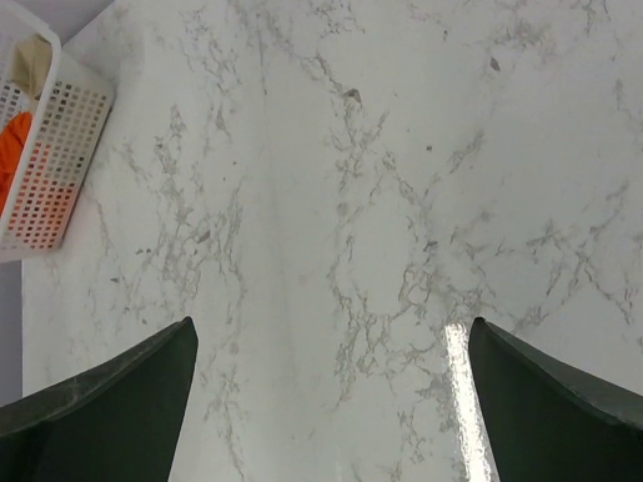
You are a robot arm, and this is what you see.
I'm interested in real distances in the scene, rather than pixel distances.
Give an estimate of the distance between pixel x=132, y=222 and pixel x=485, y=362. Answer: ~60.9cm.
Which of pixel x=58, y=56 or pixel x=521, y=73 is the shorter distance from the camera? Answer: Pixel x=521, y=73.
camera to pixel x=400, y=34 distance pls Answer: ~44.1cm.
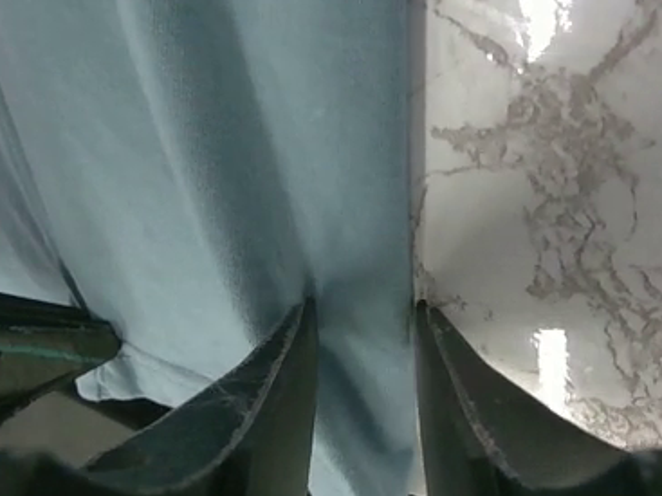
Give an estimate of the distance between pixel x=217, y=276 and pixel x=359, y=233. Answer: ~4.5cm.
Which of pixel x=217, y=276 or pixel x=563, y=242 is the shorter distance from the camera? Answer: Pixel x=563, y=242.
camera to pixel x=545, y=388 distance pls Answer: ~14.2cm.
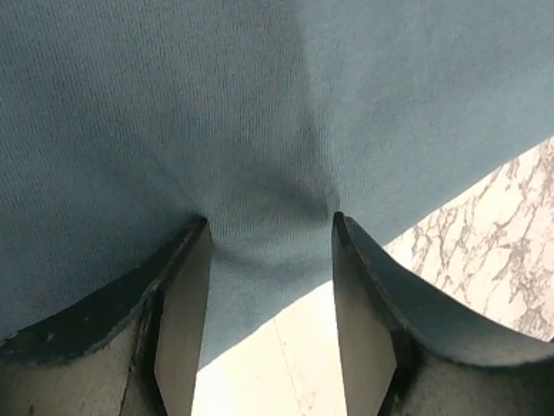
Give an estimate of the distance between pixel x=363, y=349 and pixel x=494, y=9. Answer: ~14.7cm.
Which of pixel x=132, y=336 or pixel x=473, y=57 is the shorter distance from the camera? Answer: Pixel x=132, y=336.
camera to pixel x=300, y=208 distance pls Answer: ~16.4cm.
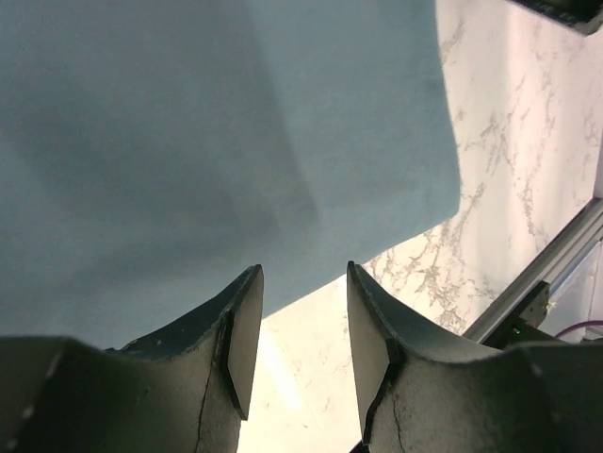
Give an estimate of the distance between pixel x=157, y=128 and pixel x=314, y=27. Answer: ~8.6cm.
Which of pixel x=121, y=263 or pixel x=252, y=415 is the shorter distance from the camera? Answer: Pixel x=121, y=263.
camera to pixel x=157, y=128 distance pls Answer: ~13.7cm.
